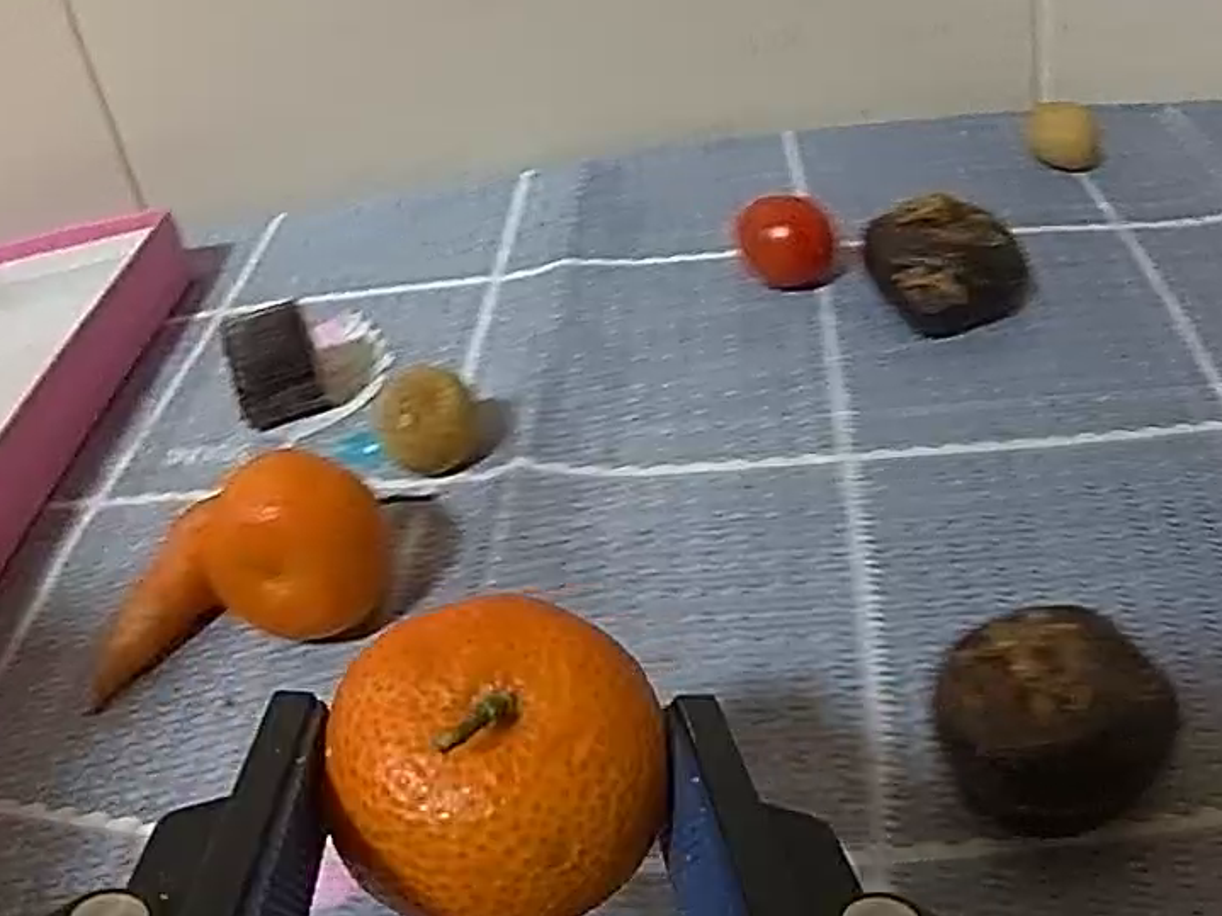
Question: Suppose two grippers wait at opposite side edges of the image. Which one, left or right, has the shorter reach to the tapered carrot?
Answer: Left

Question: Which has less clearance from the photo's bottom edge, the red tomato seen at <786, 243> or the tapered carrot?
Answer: The tapered carrot

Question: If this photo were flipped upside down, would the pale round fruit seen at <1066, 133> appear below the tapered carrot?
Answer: Yes

